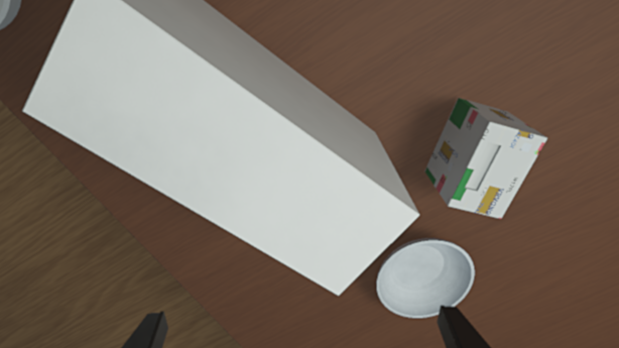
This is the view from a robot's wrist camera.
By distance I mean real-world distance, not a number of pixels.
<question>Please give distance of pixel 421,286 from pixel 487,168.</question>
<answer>19 centimetres</answer>
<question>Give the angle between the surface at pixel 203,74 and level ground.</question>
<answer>0°</answer>
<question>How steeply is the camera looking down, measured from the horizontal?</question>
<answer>65°</answer>
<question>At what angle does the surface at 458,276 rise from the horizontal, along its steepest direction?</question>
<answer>50°</answer>
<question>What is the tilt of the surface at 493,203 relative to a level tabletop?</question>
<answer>0°</answer>
